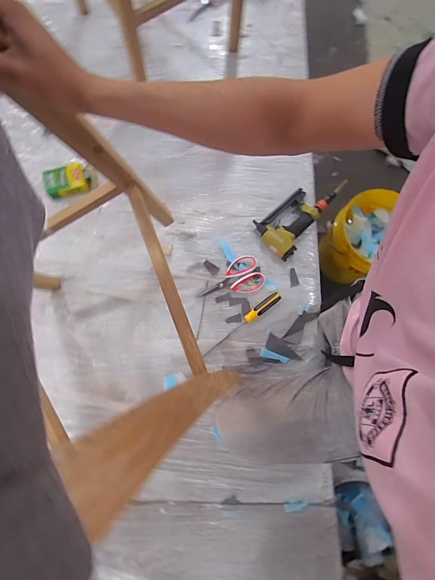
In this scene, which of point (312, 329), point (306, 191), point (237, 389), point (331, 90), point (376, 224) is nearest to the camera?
point (331, 90)

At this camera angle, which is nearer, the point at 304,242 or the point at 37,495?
the point at 37,495

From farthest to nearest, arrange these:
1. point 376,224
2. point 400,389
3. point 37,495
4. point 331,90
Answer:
point 376,224
point 331,90
point 400,389
point 37,495

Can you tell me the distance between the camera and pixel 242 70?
3.320 ft

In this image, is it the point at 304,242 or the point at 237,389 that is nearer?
the point at 237,389

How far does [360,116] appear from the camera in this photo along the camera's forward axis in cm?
31.9

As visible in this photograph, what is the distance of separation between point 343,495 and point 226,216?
1.02m

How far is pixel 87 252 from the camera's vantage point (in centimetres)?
83.6

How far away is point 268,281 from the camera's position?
84.2 centimetres

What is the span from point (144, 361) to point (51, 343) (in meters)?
0.24

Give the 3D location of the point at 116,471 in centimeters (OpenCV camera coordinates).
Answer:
(-6.0, 10.7, 18.0)

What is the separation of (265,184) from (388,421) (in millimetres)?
800

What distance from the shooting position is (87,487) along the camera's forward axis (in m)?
0.15

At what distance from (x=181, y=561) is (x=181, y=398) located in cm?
61.0

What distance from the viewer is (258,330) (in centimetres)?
81.5

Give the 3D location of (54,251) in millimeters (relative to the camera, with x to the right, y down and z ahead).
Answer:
(-447, -105, 820)

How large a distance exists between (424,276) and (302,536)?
738 mm

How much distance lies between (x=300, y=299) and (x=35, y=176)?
0.87 meters

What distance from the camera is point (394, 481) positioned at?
7.73 inches

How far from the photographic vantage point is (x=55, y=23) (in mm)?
986

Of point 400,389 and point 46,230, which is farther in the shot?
point 46,230

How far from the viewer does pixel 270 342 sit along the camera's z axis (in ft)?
2.65

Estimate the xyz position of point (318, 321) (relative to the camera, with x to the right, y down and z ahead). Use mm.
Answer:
(265, 83, 814)
